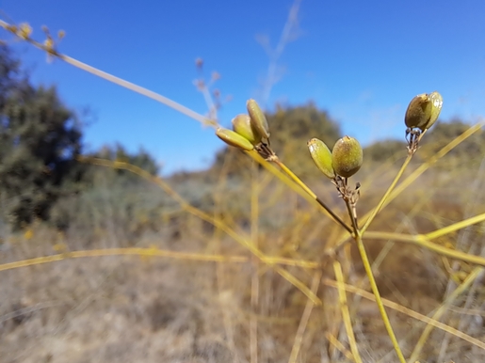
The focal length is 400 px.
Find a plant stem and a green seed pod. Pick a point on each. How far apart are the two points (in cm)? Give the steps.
Plant stem: at (378, 294), depth ~ 9.8 cm
Green seed pod: at (321, 157), depth ~ 9.3 cm
Offset across the image ~ 3.7 cm
Depth offset = 9.8 - 9.3 = 0.5 cm
Straight-line distance = sqrt(offset across the image**2 + depth offset**2) = sqrt(3.7**2 + 0.5**2) = 3.7 cm
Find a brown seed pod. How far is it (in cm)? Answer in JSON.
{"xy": [347, 156], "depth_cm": 8.8}
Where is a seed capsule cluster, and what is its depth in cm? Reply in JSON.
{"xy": [247, 129], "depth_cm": 11.2}
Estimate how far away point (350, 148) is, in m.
0.088
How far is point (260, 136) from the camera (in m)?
0.112
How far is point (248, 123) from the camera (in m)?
0.113
